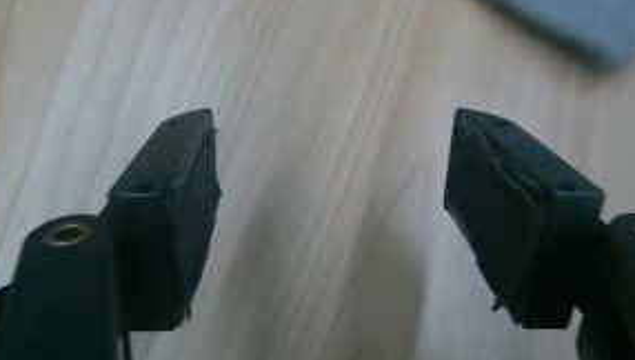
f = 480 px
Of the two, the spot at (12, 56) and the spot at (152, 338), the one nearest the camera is the spot at (152, 338).
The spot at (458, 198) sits 4 inches from the camera.
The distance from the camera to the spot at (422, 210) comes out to 5 inches.
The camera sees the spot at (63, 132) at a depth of 5 inches.
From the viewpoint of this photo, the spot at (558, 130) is 5 inches away.
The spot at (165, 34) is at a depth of 6 inches.
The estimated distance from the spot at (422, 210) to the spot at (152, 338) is 3 inches.
